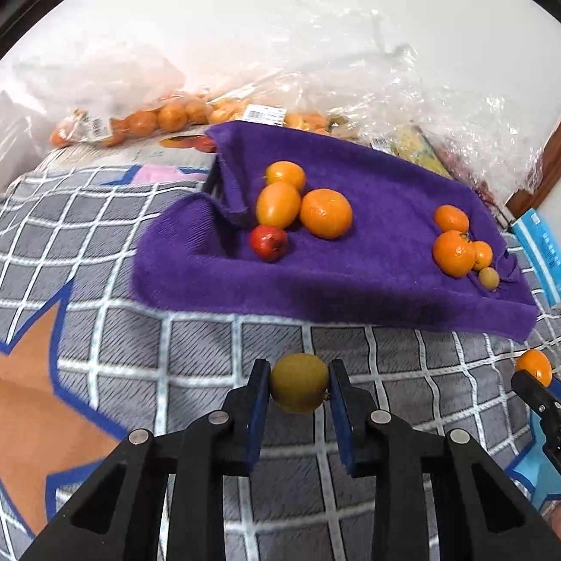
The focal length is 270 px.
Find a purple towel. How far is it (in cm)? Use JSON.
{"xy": [195, 262], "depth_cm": 12.5}
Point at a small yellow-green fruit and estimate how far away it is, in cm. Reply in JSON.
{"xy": [488, 277], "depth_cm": 21.7}
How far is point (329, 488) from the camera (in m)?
0.110
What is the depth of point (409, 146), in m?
0.301
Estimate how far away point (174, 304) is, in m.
0.140
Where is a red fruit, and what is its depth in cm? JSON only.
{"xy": [267, 242], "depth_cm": 16.4}
